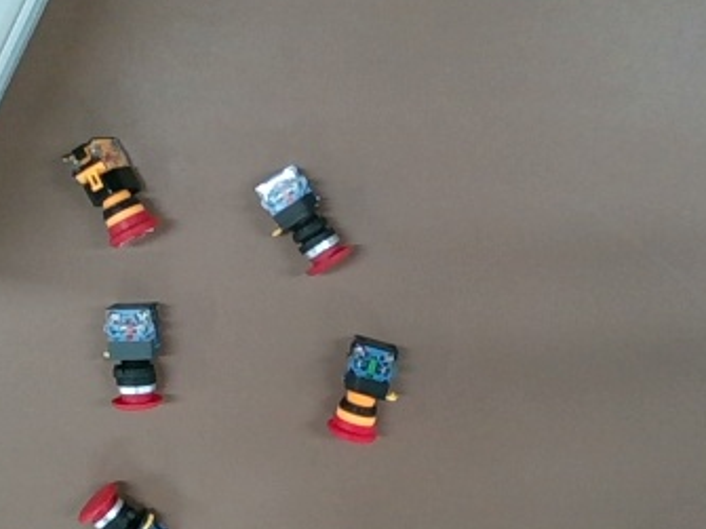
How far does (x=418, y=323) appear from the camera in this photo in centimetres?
63.0

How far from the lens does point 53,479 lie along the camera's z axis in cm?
64.1

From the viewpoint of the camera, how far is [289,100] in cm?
60.4

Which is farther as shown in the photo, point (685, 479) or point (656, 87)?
point (685, 479)

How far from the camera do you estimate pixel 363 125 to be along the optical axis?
60.8cm

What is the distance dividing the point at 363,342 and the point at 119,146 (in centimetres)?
23.5

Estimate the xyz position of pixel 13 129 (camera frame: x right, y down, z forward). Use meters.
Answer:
(-0.253, -0.100, 0.602)

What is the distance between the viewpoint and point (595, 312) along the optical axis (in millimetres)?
633

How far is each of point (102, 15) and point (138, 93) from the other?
0.061 meters

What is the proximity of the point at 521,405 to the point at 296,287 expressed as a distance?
0.654 feet

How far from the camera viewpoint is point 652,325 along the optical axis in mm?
635

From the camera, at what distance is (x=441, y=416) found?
641 millimetres

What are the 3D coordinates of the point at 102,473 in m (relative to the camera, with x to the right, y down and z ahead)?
(-0.200, 0.167, 0.641)

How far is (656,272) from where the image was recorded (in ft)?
2.064

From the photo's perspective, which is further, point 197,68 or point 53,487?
point 53,487

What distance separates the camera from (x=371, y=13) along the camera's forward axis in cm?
59.7

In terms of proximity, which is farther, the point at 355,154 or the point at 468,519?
the point at 468,519

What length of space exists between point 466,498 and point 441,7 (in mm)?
378

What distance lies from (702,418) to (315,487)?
0.311m

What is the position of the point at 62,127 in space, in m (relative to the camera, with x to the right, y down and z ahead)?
(-0.216, -0.102, 0.602)
